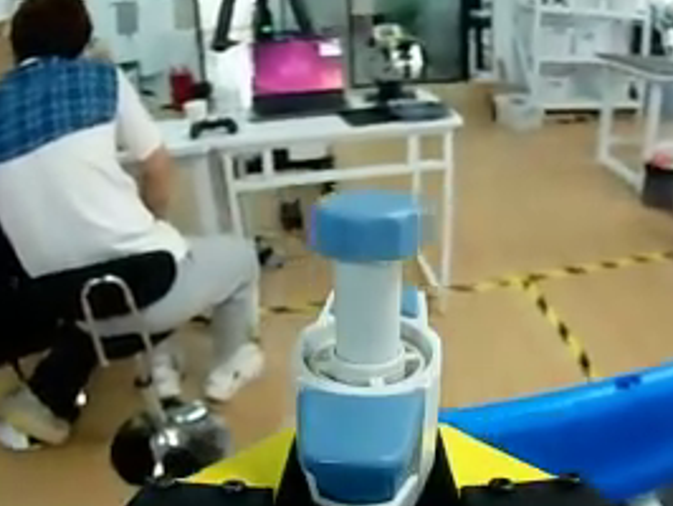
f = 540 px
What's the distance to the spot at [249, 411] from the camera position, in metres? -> Approximately 1.63 metres.
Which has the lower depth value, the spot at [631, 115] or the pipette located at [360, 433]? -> The pipette located at [360, 433].
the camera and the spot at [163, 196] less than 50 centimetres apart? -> No.
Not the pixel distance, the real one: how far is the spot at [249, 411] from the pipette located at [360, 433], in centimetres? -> Approximately 164 centimetres.
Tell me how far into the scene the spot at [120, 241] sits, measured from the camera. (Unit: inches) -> Approximately 40 inches.
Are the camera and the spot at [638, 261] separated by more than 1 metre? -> Yes.
